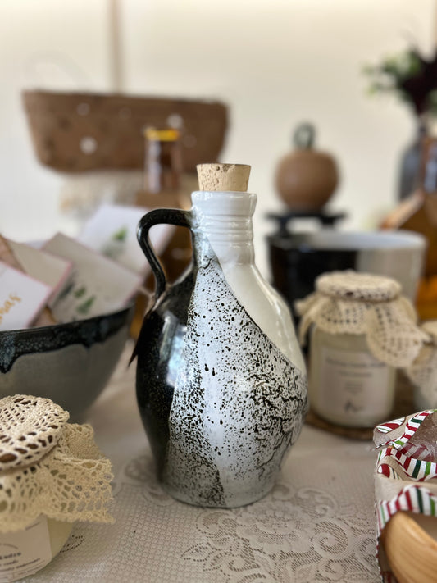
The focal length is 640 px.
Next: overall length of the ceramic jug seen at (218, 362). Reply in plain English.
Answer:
That's around 22.9 centimeters.
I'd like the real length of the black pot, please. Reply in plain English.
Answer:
Probably 15.1 centimeters.
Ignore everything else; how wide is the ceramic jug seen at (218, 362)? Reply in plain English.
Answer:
It measures about 11.0 centimeters.
